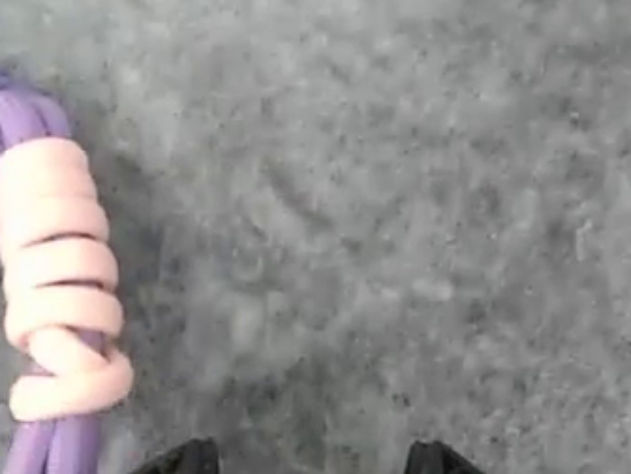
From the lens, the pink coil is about 11.9 centimetres away.
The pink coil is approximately 1.6 centimetres in width.
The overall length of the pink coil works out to 4.0 centimetres.
